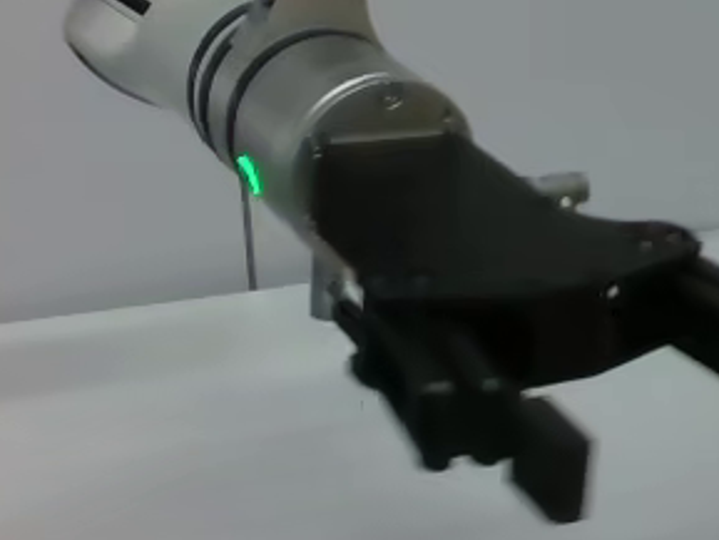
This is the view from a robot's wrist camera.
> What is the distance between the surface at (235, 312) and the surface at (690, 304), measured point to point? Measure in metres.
The distance is about 0.512 meters.
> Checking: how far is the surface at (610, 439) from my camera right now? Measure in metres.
Depth: 0.664 meters.
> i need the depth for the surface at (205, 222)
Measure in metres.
Depth: 0.884 meters.
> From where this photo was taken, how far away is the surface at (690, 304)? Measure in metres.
The surface at (690, 304) sits about 0.371 meters away.
